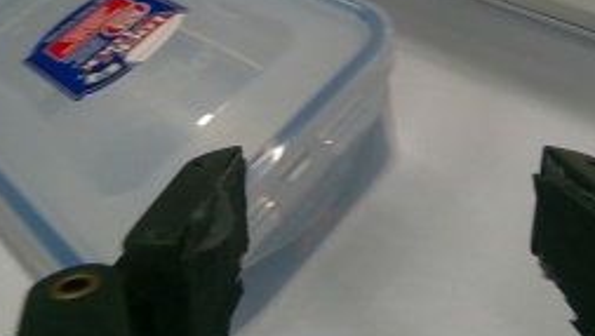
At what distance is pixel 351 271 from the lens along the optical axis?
195 millimetres

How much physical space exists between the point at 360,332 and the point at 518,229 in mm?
70

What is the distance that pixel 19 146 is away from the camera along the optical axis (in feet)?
0.57

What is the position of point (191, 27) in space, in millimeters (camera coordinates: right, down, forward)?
(-37, -50, 183)

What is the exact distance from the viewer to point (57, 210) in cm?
15.4

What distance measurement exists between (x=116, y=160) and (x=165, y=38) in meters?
0.05

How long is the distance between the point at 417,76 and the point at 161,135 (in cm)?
13.2

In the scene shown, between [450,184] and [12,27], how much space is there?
7.37 inches

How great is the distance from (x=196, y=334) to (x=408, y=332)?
0.12 m

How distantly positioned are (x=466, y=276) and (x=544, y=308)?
28 millimetres

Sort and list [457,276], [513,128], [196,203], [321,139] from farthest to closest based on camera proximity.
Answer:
[513,128] → [457,276] → [321,139] → [196,203]

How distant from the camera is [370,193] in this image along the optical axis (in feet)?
0.69

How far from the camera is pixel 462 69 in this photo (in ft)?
0.77

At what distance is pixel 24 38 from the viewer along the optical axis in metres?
0.21

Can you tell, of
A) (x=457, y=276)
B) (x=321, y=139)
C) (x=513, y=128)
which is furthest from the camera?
(x=513, y=128)

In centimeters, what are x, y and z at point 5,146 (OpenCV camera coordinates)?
(-9.4, -0.7, 17.6)

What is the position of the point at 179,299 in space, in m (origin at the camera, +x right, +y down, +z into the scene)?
(-0.016, 0.018, 0.071)

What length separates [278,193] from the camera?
0.15m

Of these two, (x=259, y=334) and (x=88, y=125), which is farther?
(x=259, y=334)

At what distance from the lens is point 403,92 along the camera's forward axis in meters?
0.24

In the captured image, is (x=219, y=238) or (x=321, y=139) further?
(x=321, y=139)

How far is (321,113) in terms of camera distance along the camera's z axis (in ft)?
0.49

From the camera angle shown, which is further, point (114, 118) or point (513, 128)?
point (513, 128)
